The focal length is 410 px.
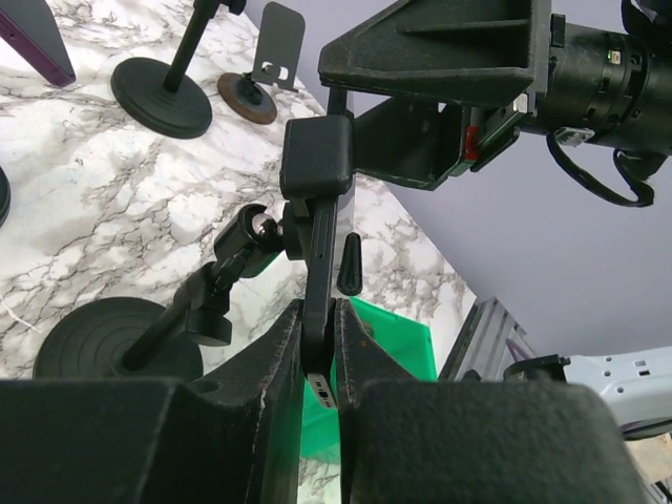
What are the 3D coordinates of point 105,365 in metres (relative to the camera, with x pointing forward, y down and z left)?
(0.279, 0.074, 0.160)

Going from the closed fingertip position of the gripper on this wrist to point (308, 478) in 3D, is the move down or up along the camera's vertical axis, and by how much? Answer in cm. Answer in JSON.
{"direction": "down", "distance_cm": 17.1}

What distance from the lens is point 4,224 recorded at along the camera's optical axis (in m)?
0.304

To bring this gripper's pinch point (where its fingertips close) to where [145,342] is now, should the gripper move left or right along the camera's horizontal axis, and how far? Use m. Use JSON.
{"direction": "left", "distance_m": 0.119}

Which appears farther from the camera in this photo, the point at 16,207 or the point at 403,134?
the point at 16,207

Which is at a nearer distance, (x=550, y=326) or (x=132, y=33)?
(x=132, y=33)

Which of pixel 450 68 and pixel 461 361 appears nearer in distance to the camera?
pixel 450 68

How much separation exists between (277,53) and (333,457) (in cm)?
48.6

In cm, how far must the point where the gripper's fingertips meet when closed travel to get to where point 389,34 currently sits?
11.1

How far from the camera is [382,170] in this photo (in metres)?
0.256

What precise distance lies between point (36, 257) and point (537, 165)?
2.096 ft

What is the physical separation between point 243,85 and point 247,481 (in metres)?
0.608

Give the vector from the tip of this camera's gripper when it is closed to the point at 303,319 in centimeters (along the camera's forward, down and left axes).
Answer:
(-2.3, 0.0, 0.4)

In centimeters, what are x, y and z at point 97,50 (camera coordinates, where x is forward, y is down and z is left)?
(45.8, -23.2, 27.3)

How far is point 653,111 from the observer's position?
207 millimetres

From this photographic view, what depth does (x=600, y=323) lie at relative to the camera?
2.210ft

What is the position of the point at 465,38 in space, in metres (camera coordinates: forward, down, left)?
(0.160, -0.086, -0.050)

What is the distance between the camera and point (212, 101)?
1.782 feet

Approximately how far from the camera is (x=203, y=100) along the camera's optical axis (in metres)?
0.504

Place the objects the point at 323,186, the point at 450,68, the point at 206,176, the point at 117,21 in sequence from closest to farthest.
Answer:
the point at 323,186 → the point at 450,68 → the point at 206,176 → the point at 117,21

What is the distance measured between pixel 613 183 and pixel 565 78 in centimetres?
48.5

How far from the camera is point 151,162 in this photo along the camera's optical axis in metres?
0.423

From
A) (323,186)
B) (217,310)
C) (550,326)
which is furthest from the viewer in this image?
(550,326)

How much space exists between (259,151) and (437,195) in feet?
1.082

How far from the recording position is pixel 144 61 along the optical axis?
47.5 cm

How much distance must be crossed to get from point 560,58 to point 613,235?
526 mm

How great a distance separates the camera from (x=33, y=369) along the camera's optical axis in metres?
0.265
